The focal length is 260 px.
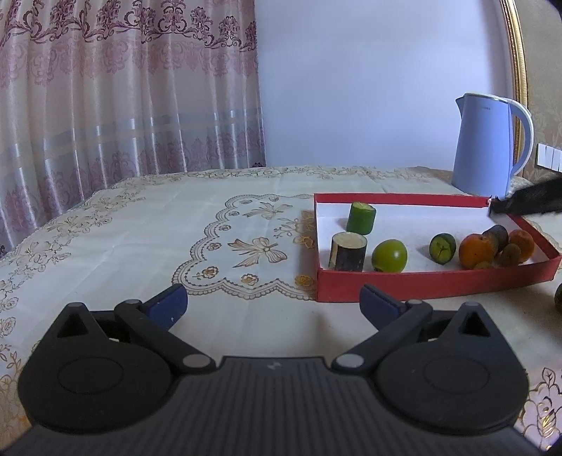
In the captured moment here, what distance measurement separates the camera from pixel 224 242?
31.6 centimetres

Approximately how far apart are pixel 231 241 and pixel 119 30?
0.865m

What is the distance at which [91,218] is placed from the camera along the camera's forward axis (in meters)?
0.413

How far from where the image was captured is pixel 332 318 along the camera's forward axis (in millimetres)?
191

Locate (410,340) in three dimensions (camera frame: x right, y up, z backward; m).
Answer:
(0.045, -0.039, -0.072)

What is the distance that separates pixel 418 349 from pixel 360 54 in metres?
1.226

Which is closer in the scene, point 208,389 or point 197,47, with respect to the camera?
point 208,389

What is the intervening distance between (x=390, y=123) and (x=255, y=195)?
85.0 centimetres

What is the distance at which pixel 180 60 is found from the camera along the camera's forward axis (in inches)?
32.42

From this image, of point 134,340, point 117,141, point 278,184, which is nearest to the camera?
point 134,340

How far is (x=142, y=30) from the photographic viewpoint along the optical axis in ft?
2.212

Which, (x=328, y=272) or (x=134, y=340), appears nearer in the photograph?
(x=134, y=340)

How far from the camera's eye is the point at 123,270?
260 mm

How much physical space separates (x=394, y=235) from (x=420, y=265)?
0.221 feet

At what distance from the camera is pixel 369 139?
1.087 metres

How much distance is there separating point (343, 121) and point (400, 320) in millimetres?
1180

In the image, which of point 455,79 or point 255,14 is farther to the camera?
point 255,14

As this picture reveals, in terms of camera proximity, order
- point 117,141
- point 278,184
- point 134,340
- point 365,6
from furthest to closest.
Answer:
point 365,6 > point 117,141 > point 278,184 > point 134,340

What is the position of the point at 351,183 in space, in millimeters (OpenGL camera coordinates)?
(157, 78, -513)

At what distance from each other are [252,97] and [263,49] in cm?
27.2

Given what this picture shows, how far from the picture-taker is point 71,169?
1.948 ft

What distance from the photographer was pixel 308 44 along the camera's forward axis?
102.9cm

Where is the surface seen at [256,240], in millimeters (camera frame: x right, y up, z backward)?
(-22, -22, -317)
